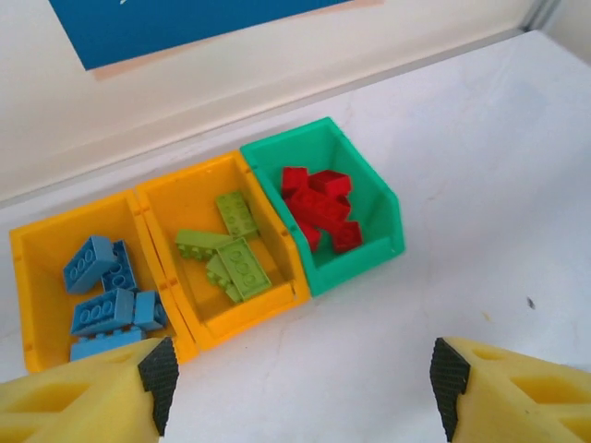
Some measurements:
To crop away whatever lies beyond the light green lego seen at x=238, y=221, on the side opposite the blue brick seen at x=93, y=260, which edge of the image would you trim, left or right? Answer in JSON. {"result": "right"}
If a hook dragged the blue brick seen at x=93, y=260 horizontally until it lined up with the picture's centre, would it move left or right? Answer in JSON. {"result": "right"}
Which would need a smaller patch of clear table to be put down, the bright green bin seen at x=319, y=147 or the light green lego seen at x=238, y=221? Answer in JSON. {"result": "the light green lego"}
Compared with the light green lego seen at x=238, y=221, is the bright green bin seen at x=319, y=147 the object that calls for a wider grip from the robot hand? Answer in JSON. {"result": "yes"}
